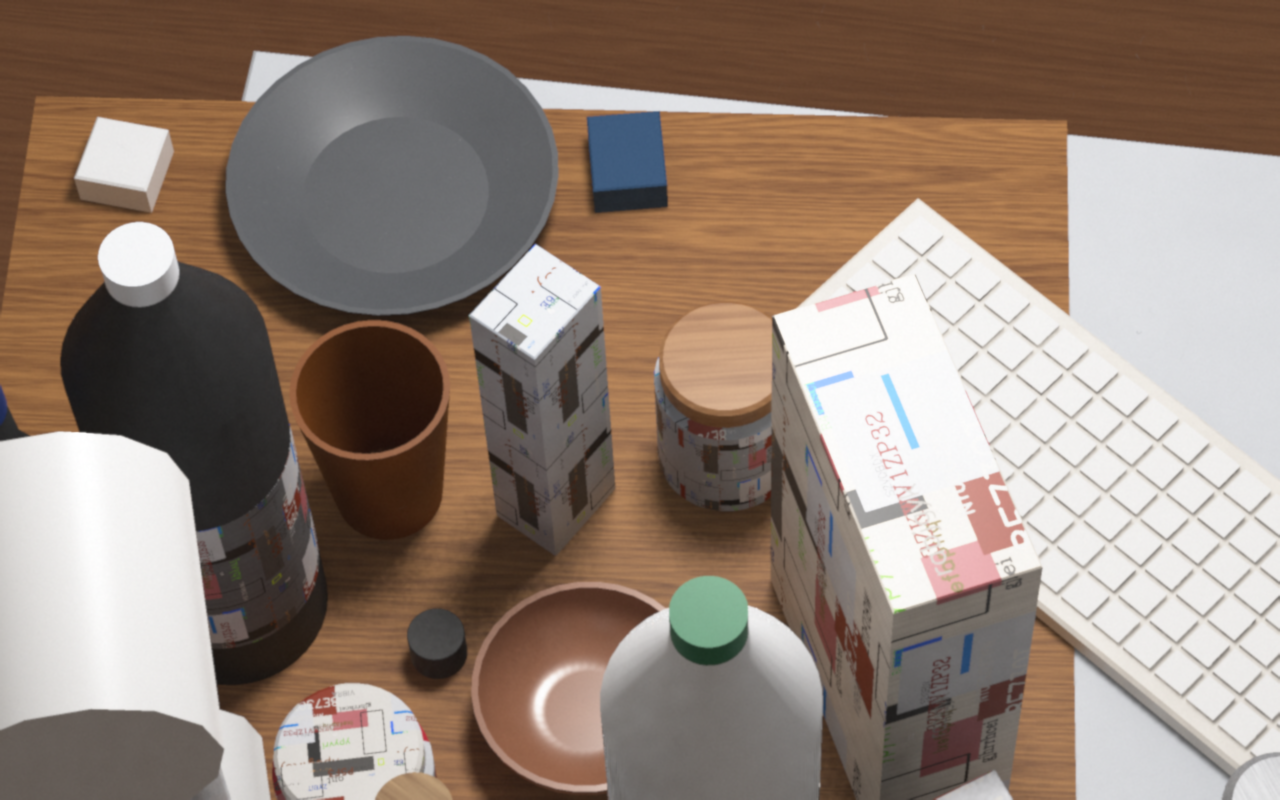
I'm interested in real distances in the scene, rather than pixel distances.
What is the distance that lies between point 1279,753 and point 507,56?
1227 mm

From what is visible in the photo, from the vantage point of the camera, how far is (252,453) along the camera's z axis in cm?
149.7

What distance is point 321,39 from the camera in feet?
8.523

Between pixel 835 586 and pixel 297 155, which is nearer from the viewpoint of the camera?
pixel 835 586

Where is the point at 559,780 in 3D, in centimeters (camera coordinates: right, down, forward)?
(-3.7, 17.4, 161.7)

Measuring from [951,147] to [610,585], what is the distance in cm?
31.6

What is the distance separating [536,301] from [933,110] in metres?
1.056

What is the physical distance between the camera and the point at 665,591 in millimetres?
1677

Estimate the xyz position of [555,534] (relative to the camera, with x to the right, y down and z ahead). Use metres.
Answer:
(-0.040, 0.064, 1.670)

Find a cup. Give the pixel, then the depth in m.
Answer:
[376,412], 1.692 m

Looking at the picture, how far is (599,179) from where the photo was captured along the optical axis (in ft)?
5.802

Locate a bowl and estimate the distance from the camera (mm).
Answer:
(554,681), 1651 mm

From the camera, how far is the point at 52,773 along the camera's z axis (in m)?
1.209

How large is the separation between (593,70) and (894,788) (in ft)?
3.650

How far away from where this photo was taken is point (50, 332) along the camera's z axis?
1.759m

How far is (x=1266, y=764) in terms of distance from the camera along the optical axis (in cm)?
148.0

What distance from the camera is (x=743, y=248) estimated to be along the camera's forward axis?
5.812 feet

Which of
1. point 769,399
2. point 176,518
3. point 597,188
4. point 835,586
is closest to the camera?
point 176,518

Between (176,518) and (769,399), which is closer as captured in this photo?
(176,518)
